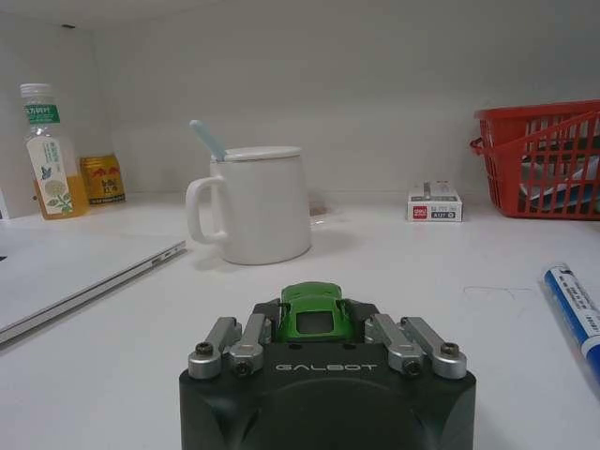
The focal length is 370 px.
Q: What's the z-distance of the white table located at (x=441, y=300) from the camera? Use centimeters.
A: It's about 23.6cm away.
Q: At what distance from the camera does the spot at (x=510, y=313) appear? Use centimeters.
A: Close to 21.5cm.
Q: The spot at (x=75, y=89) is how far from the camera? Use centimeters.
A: Maybe 70.1cm.
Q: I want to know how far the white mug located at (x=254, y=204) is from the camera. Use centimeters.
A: The depth is 30.4cm.
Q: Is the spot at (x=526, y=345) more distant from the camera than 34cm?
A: Nope
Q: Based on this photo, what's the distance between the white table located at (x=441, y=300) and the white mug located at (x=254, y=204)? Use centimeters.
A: Approximately 15.9cm.
